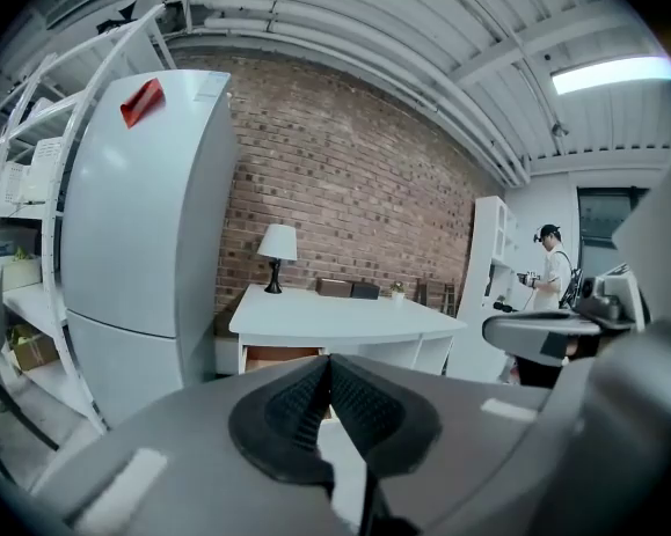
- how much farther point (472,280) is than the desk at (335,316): 0.9 m
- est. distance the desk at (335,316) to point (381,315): 0.3 m
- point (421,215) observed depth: 1.4 m
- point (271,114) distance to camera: 0.9 m
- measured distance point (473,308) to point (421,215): 1.2 m
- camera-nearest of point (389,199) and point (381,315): Point (381,315)
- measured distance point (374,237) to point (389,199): 0.3 m
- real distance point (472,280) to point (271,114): 2.4 m
